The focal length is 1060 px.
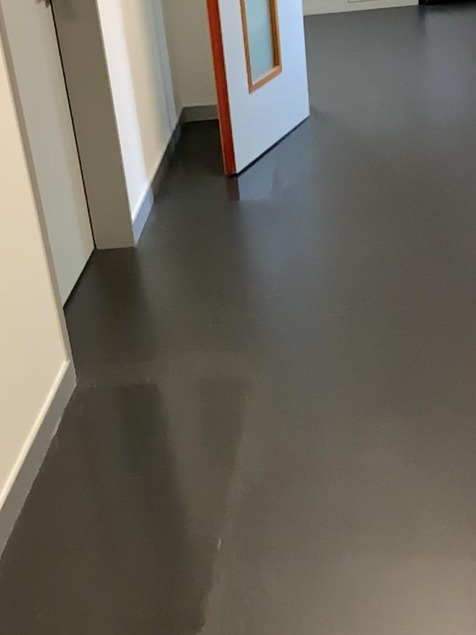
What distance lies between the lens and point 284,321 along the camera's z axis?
3310mm

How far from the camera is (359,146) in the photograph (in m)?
4.77

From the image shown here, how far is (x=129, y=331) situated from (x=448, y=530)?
1.39 meters

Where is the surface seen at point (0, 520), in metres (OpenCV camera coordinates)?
(-0.56, 0.48, 2.49)

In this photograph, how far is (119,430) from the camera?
2845 mm

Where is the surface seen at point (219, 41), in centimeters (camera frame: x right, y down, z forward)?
(-8, -113, 436)

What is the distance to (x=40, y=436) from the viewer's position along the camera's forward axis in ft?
9.21

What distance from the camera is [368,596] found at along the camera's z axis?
7.06 feet

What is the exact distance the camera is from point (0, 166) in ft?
8.59

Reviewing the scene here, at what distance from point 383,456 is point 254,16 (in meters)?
2.68

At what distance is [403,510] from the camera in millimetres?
2393

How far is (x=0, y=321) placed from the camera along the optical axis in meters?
2.56

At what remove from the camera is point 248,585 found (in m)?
2.23

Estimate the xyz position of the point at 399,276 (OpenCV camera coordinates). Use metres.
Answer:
(0.53, -0.14, 3.51)
